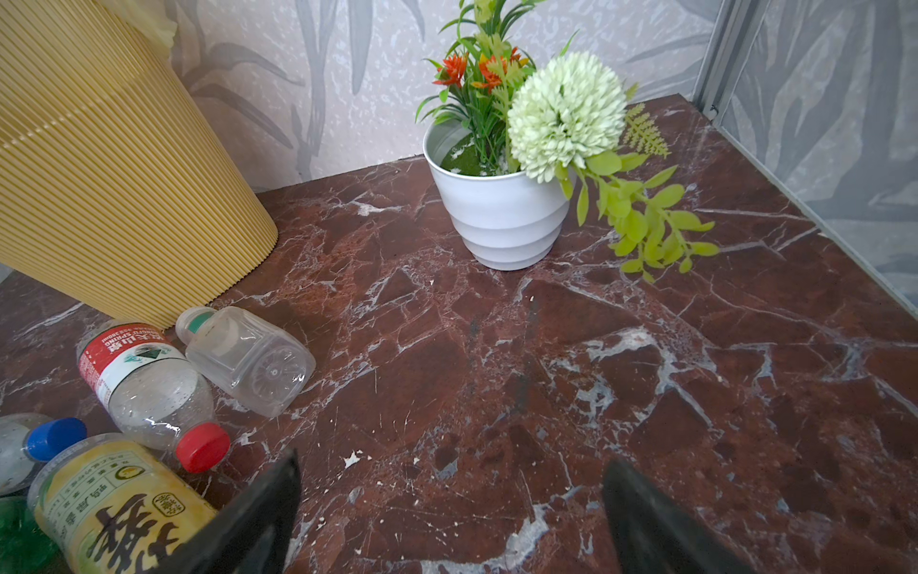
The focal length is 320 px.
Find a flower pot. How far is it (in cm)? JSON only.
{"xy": [508, 212], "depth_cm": 24.3}
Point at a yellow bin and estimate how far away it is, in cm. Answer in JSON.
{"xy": [135, 222], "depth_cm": 30.8}
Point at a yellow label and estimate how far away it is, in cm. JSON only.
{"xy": [116, 509], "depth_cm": 20.2}
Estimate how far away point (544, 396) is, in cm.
24.3
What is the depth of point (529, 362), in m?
0.262
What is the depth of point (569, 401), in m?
0.237
